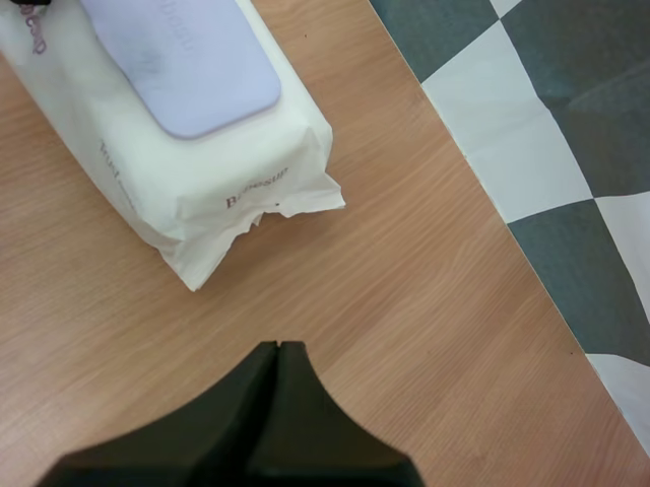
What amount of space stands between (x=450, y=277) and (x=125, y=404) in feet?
0.836

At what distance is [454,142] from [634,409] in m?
0.312

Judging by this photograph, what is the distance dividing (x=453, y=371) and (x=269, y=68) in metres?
0.262

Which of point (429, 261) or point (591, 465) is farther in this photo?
point (591, 465)

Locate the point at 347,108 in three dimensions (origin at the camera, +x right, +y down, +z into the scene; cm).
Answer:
(1.7, -11.4, 32.1)

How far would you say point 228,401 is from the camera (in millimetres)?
75

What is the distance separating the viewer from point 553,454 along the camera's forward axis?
348 millimetres

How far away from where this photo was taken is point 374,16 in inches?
13.85

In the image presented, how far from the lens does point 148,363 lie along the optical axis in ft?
0.748

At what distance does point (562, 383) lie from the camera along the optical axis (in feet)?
1.210

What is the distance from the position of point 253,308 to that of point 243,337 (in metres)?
0.019

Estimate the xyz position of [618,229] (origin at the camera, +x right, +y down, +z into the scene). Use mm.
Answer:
(219, -13, 293)

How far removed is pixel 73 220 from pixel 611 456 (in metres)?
0.500

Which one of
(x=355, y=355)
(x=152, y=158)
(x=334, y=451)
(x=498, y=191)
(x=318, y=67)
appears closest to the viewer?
(x=334, y=451)

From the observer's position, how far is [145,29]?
0.182 metres

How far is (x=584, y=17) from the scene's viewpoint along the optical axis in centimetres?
24.0

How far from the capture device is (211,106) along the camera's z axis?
191 mm

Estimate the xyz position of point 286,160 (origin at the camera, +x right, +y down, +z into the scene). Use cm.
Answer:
(-2.2, -4.8, 21.7)

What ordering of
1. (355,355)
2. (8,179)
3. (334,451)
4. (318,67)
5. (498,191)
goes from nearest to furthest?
(334,451)
(8,179)
(355,355)
(318,67)
(498,191)

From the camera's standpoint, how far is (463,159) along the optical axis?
1.205 feet

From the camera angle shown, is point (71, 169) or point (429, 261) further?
point (429, 261)

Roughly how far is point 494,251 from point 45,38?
1.158 feet

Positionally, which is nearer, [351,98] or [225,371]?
[225,371]
